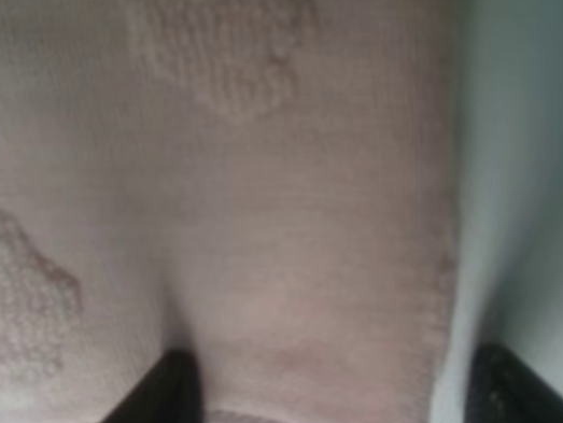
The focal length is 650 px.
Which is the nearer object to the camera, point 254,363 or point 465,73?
point 465,73

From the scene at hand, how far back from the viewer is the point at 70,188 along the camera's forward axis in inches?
4.24

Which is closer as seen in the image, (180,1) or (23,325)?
(180,1)

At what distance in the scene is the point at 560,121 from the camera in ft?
0.322

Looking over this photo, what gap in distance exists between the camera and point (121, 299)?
4.52 inches

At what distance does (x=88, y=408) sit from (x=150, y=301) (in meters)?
0.026

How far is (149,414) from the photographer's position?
97 mm

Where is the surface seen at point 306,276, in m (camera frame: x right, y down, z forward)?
(0.004, 0.011, 0.110)

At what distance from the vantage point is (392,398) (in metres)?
0.118

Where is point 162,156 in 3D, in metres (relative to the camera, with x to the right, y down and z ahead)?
(-0.019, -0.009, 0.105)

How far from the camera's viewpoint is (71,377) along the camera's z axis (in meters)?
0.121

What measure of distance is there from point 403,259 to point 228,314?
0.032 meters

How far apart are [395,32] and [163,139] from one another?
0.128ft

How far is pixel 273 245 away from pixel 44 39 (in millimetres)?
47

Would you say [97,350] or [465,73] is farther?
[97,350]

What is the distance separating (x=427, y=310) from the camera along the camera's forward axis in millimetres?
111

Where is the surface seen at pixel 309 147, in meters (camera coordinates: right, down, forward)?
(0.004, -0.010, 0.102)

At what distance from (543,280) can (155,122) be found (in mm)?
68

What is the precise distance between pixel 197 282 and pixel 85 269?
0.75 inches

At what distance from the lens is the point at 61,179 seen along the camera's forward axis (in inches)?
4.22

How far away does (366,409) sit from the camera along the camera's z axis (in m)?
0.119
